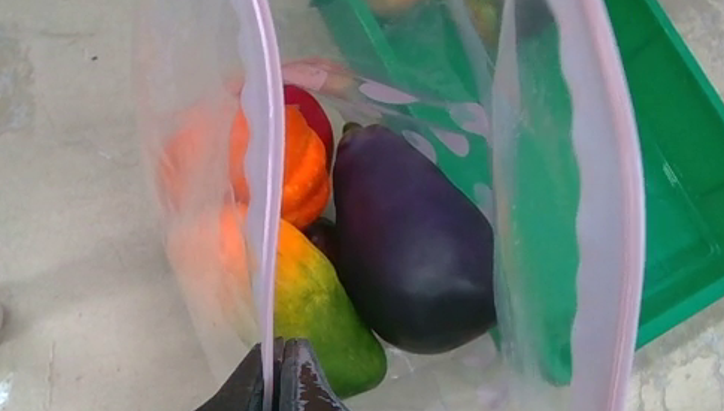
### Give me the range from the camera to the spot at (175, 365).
361 millimetres

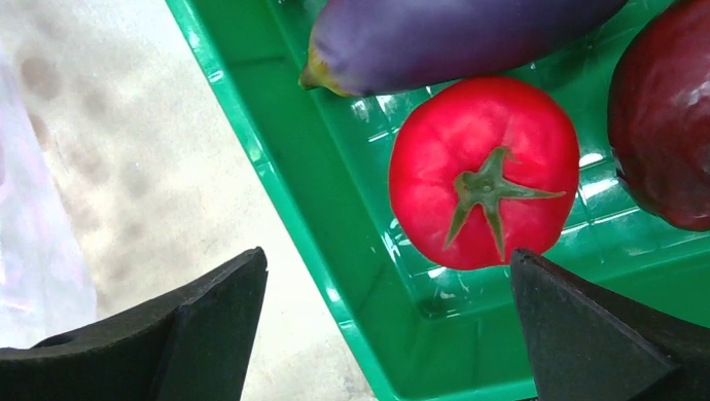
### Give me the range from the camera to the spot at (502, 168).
166 millimetres

